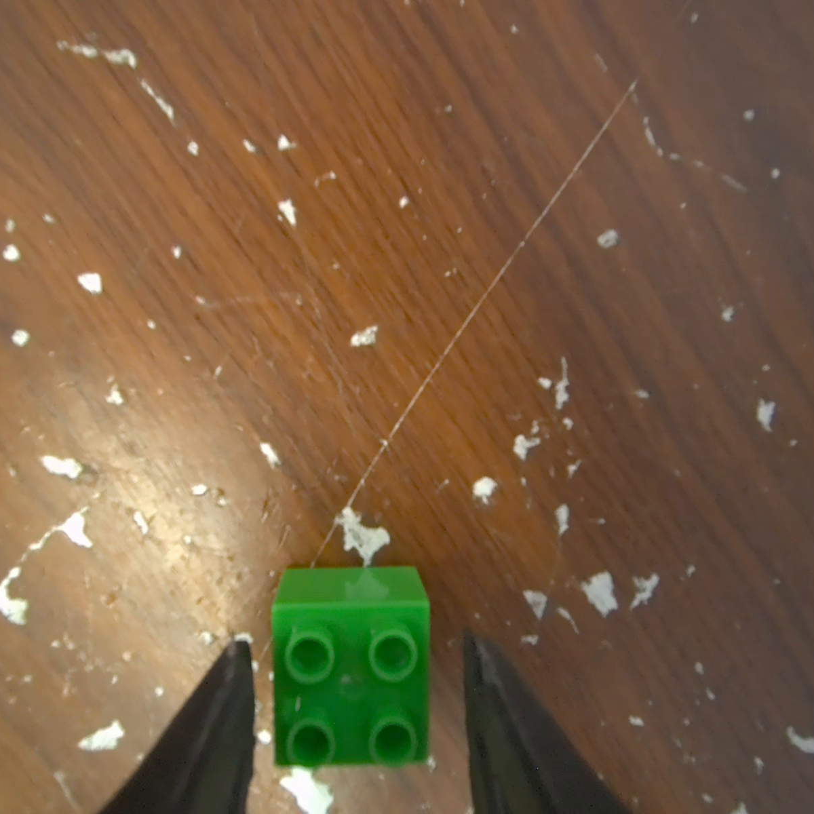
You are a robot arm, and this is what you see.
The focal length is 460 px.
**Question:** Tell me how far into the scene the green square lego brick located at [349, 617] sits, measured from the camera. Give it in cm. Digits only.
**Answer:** 9.0

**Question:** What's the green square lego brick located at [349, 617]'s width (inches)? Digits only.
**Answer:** 1.2

